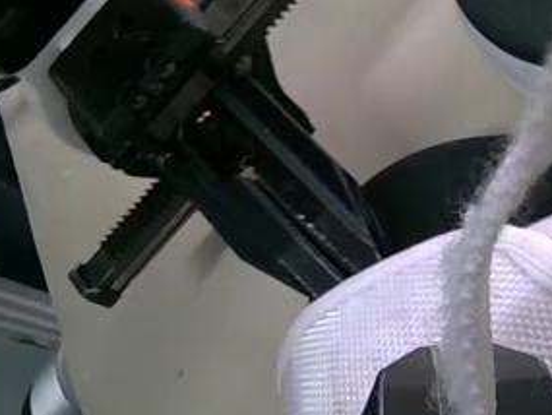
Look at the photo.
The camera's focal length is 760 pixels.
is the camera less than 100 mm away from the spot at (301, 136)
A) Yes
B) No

B

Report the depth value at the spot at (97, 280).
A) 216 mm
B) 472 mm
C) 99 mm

A

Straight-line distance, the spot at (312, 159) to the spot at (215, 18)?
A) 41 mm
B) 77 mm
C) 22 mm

A

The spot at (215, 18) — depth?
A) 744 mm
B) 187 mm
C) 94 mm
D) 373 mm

B

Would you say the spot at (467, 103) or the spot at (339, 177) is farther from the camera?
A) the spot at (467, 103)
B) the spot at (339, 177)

A

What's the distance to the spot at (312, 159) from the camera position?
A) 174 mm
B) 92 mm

A

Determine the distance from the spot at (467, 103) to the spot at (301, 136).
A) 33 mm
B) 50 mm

B

